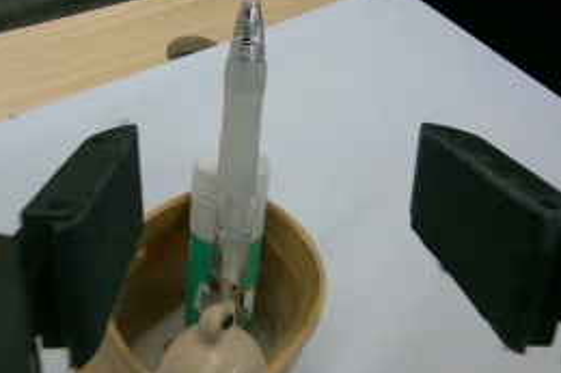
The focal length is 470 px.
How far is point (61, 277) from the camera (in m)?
0.071
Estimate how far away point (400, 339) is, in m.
0.234
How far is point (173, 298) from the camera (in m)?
0.199
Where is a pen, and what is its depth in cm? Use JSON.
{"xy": [247, 63], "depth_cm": 11.5}
